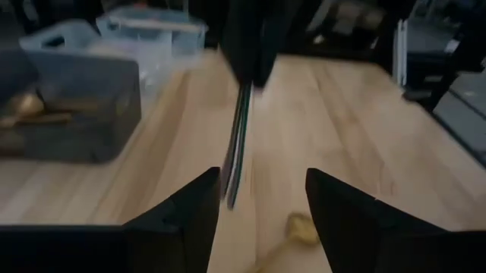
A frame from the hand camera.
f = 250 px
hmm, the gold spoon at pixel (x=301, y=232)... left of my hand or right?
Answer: right
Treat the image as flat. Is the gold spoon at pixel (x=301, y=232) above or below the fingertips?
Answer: below
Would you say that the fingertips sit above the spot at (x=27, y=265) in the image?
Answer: yes
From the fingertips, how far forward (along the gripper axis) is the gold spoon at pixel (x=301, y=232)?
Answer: 4.0 in
